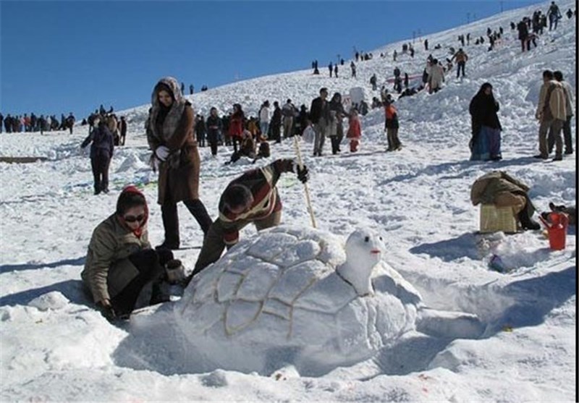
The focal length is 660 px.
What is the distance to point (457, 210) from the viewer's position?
7875 millimetres

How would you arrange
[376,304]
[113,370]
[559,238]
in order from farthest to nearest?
[559,238]
[376,304]
[113,370]

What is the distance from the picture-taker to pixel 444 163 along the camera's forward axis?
1184 cm

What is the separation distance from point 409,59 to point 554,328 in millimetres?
55887

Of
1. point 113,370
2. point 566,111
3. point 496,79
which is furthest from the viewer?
point 496,79

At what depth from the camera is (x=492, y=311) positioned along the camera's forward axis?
438cm

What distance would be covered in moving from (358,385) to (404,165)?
30.7ft

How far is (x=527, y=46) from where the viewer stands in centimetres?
2842

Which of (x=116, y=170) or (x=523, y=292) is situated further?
(x=116, y=170)

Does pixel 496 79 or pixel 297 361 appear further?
pixel 496 79

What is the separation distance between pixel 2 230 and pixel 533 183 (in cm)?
698

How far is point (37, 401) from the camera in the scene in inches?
108

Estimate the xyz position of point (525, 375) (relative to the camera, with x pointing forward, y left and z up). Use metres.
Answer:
(3.14, -1.13, -0.84)

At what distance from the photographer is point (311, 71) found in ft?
201

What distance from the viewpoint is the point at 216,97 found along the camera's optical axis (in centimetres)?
4888

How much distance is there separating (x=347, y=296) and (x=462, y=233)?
329cm

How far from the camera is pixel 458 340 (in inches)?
142

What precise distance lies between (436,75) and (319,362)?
2014 cm

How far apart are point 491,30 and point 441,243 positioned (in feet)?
192

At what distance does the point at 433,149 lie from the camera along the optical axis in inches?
571

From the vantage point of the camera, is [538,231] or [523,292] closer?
[523,292]

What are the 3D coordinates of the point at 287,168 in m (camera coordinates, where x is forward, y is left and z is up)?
(5.45, 0.02, 0.28)

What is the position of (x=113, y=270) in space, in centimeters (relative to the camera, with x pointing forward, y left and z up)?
(491, 131, -51)
